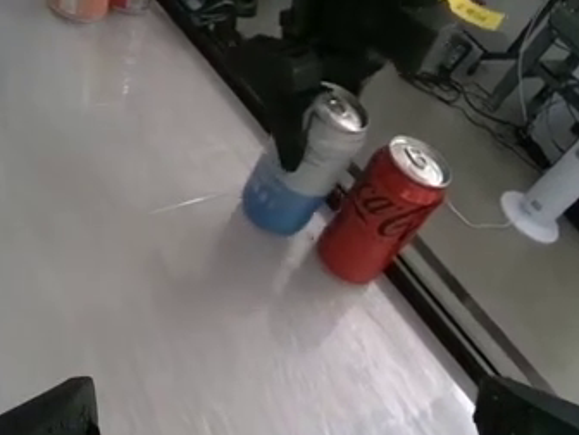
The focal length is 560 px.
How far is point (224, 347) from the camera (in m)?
0.419
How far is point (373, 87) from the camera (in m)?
2.758
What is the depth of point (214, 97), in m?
0.601
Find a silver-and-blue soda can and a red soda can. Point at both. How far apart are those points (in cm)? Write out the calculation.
Silver-and-blue soda can: at (283, 192), depth ~ 46.8 cm
Red soda can: at (397, 192), depth ~ 42.7 cm
Gap in the image plane ~ 8.4 cm
Depth gap = 46.8 - 42.7 = 4.1 cm
Total distance = sqrt(gap in the image plane**2 + depth gap**2) = sqrt(8.4**2 + 4.1**2) = 9.3 cm
